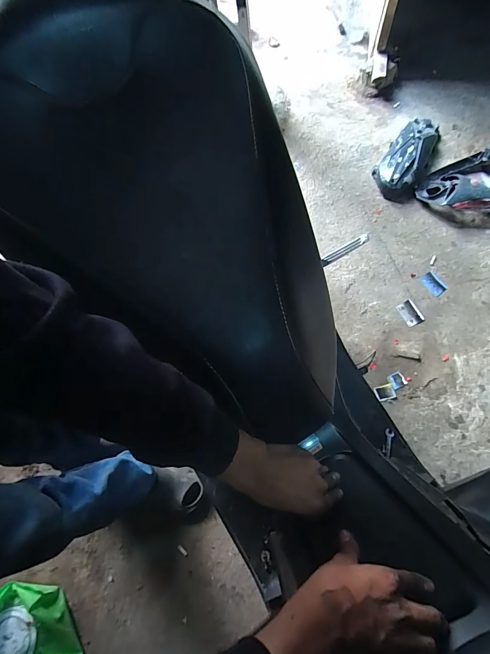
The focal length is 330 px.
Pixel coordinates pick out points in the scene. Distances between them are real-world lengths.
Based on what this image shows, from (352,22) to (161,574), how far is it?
2.388 metres

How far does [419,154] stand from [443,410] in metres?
0.975

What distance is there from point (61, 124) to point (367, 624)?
0.627 meters

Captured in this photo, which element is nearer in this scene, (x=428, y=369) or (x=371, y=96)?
(x=428, y=369)

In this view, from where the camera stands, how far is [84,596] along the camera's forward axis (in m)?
0.961

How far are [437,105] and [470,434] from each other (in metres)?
1.357

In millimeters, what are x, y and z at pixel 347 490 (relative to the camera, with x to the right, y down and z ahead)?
(143, 223, 445)

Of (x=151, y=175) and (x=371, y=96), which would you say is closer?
(x=151, y=175)

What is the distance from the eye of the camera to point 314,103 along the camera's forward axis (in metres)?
1.508

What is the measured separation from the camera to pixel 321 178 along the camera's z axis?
1332 mm

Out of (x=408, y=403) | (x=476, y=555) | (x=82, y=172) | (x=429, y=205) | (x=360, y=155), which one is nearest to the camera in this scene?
(x=476, y=555)

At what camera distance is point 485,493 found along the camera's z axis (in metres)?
0.479

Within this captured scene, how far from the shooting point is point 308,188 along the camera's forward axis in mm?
1334

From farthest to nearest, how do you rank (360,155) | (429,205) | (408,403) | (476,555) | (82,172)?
1. (360,155)
2. (429,205)
3. (408,403)
4. (82,172)
5. (476,555)

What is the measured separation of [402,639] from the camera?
0.985ft

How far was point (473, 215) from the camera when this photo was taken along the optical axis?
120.4 cm

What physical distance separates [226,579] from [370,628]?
791 mm

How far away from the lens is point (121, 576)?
97.1 centimetres

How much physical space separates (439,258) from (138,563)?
55.37 inches

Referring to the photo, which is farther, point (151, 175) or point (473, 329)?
point (473, 329)

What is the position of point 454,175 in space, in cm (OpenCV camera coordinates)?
(82.1, -59.3, 124.4)

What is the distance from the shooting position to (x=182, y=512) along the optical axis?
38.79 inches

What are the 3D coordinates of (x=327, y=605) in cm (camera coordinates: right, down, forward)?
(7.7, 25.7, 30.1)
